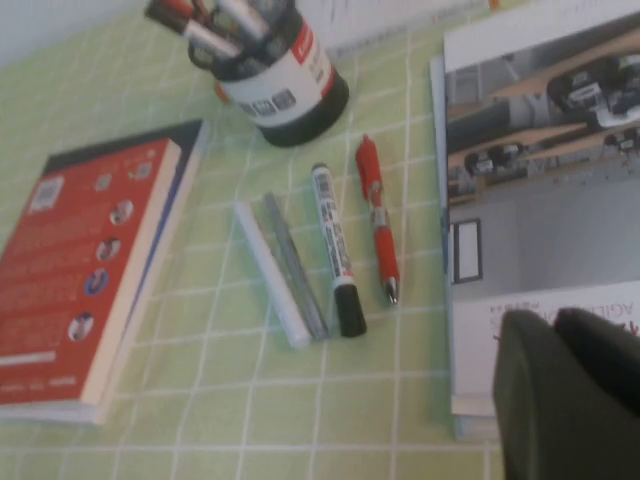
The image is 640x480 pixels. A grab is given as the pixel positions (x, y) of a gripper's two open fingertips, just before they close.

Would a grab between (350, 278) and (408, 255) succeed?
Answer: No

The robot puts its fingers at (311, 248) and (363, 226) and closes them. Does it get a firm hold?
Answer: Yes

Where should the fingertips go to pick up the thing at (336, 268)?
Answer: [[315, 254], [362, 234]]

